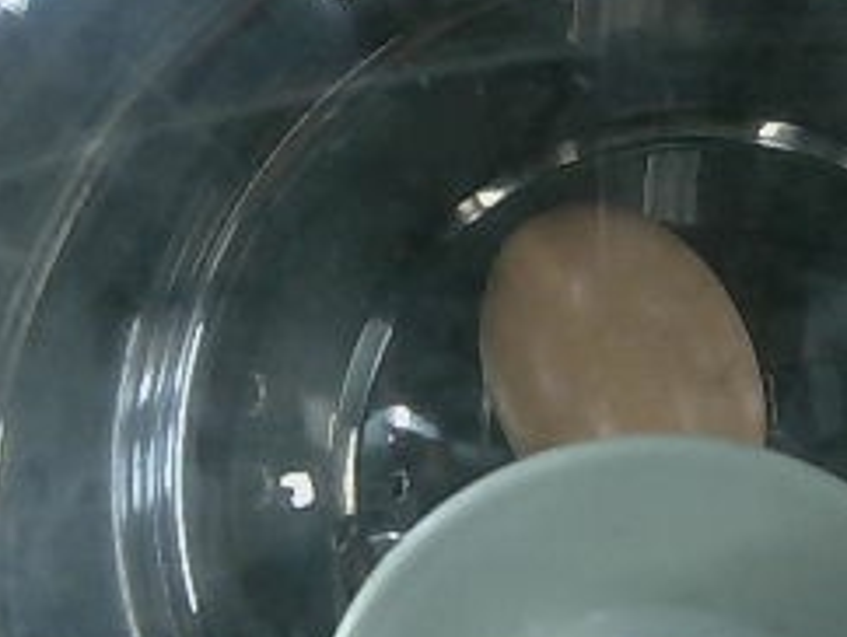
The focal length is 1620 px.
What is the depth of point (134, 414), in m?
0.26
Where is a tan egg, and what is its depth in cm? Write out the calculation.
Position in the image: (610, 330)
Edge pixels: (480, 332), (738, 320)
Span in the image = √((738 − 480)² + (332 − 320)²) = 258 px
Physical span ≈ 4.4 cm
Depth = focal length × physical span ÷ span in the image = 1620 × 4.4 ÷ 258 = 27.6 cm
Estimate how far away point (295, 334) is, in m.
0.27
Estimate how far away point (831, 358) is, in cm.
28.2
